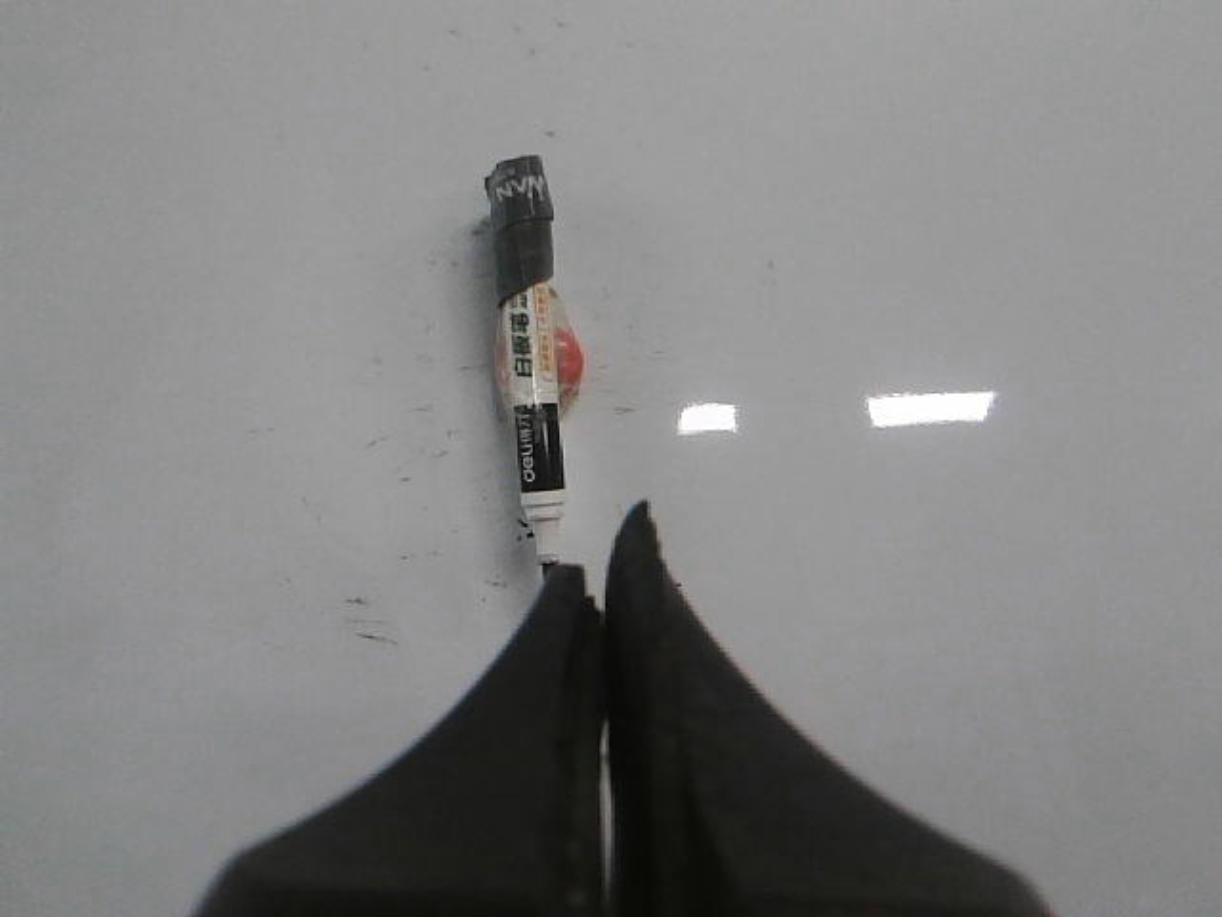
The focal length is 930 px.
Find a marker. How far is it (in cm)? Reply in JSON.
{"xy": [541, 358], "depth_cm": 30.0}
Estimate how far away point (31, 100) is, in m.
0.359
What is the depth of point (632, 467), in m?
0.335
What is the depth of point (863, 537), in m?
0.329
